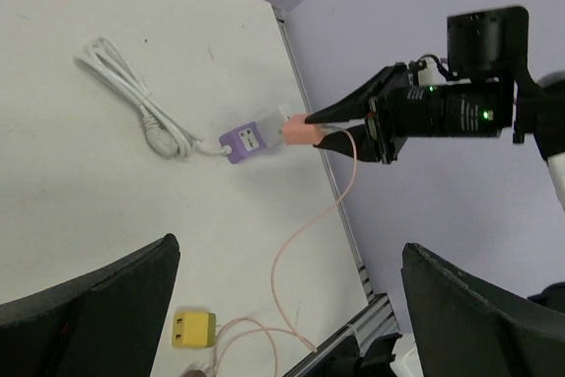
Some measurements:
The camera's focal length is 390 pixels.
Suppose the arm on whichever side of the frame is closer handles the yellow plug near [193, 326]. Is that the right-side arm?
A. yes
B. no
B. no
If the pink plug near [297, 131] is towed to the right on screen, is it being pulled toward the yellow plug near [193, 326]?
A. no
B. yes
A. no
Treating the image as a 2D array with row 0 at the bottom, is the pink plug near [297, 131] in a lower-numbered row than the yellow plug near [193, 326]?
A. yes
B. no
B. no
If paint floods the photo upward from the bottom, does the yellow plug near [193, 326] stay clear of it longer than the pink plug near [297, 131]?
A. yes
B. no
B. no
